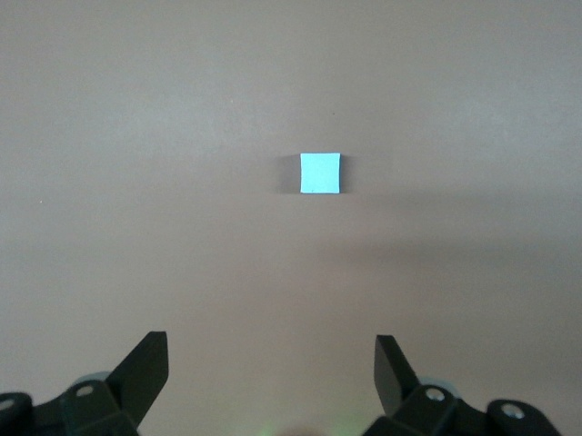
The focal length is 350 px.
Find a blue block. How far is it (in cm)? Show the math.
Position in the image: (320, 167)
Edge pixels: (320, 153), (320, 193)
Size in the image = 193 - 153 = 40 px
Physical size ~ 5.9 cm
Depth = focal length * physical size / size in the image = 350 * 5.9 / 40 = 51.6 cm
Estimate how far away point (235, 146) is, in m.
0.588
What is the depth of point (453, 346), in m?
0.633
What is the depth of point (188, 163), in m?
0.596
